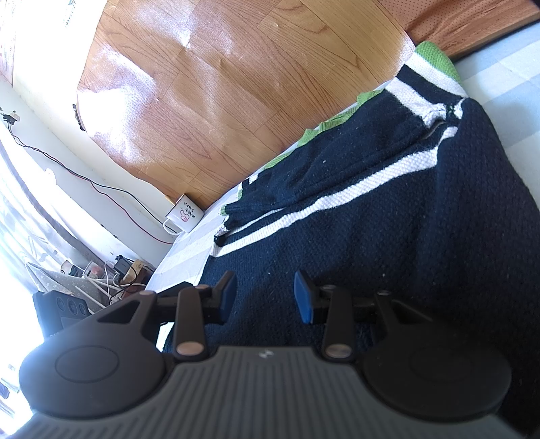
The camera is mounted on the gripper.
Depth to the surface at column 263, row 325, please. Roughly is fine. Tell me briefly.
Somewhere near 17 cm.
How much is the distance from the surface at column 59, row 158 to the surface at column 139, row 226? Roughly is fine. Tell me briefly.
Close to 44 cm.
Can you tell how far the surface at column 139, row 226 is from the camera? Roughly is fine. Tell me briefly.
That's 84 cm.
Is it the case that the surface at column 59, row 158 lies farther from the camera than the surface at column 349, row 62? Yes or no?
Yes
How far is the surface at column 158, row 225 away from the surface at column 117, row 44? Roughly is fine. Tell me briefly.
About 65 cm, straight-line.
